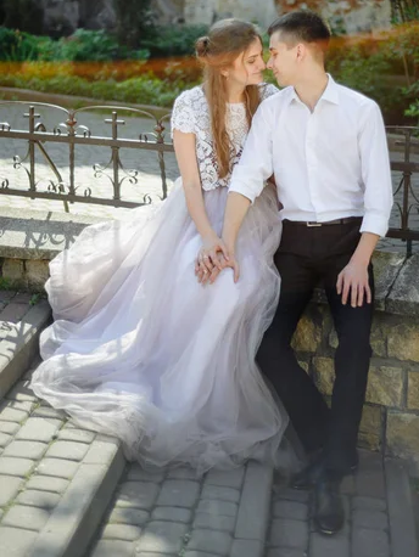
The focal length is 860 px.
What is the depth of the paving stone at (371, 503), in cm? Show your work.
Edges: (352, 502), (386, 505)
Actual size ≈ 12.4 cm
Apparent size = sqrt((386 - 352)^2 + (505 - 502)^2) = 34 px
Depth = focal length * actual size / apparent size = 860 * 12.4 / 34 = 313.6 cm
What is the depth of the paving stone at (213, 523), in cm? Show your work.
Edges: (194, 520), (234, 524)
Actual size ≈ 13.3 cm
Apparent size = sqrt((234 - 194)^2 + (524 - 520)^2) = 40 px
Depth = focal length * actual size / apparent size = 860 * 13.3 / 40 = 285.9 cm
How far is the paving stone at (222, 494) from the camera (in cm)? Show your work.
Edges: (201, 492), (239, 496)
Actual size ≈ 13.2 cm
Apparent size = sqrt((239 - 201)^2 + (496 - 492)^2) = 38 px
Depth = focal length * actual size / apparent size = 860 * 13.2 / 38 = 298.7 cm
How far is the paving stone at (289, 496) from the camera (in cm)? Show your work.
Edges: (273, 492), (308, 496)
Actual size ≈ 13.0 cm
Apparent size = sqrt((308 - 273)^2 + (496 - 492)^2) = 35 px
Depth = focal length * actual size / apparent size = 860 * 13.0 / 35 = 319.4 cm
